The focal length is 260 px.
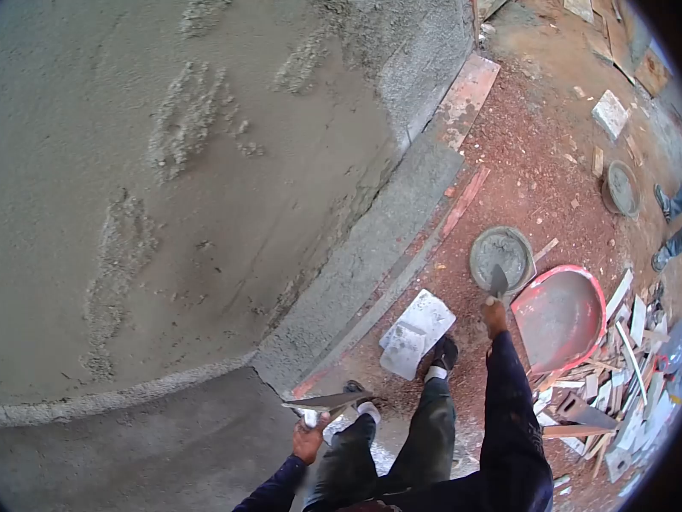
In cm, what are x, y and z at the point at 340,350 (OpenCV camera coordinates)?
(0.3, 45.5, 121.1)

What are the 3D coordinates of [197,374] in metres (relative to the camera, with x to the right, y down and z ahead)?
(-0.629, 0.540, 0.959)

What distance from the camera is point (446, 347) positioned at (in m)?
1.04

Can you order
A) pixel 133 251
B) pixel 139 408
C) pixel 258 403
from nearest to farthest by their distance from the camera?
1. pixel 133 251
2. pixel 139 408
3. pixel 258 403

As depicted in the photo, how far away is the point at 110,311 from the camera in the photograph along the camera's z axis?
39.9cm

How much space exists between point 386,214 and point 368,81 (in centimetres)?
62.2

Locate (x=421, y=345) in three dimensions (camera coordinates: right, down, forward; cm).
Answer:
(33.9, 36.8, 100.1)

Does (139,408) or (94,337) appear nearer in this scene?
(94,337)

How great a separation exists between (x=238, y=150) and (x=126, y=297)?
40.7 centimetres

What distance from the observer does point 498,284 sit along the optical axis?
0.75m

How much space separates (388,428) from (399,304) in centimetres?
68.3

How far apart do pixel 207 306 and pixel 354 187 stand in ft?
2.11

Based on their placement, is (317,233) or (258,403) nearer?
(317,233)

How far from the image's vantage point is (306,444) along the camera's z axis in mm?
450

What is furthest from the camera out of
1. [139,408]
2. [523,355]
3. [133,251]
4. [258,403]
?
[258,403]

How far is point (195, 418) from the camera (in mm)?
863

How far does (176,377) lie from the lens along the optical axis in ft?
2.75

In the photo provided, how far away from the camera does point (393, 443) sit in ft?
3.66

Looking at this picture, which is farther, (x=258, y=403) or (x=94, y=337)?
(x=258, y=403)

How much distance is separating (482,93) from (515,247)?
28.51 inches

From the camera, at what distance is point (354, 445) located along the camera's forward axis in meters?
0.69

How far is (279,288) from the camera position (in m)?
1.01

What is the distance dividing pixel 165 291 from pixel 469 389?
4.109 feet
